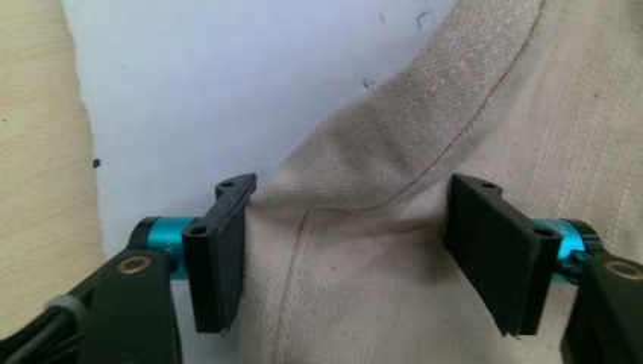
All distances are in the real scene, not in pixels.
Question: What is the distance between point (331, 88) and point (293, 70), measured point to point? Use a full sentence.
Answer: Measured point to point, point (331, 88) and point (293, 70) are 0.6 in apart.

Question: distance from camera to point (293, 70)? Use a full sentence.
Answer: The range from the camera to point (293, 70) is 4.7 in.

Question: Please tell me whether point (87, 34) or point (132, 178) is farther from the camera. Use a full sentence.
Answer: Of point (87, 34) and point (132, 178), the one farther from the camera is point (87, 34).

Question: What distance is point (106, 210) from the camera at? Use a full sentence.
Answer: Point (106, 210) appears at a camera distance of 4.5 in.

